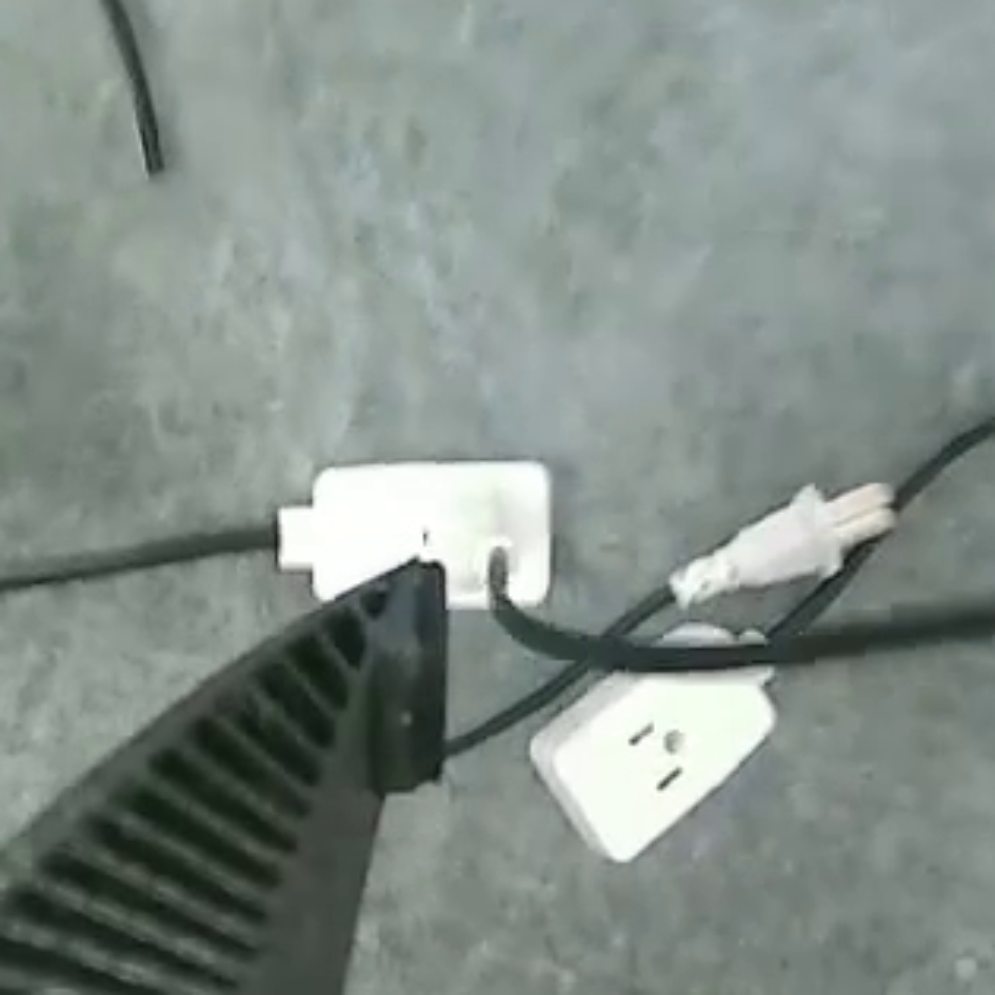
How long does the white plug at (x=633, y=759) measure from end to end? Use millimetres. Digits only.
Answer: 47
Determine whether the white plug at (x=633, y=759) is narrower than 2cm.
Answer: No
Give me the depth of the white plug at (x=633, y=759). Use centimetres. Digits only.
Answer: 30.7
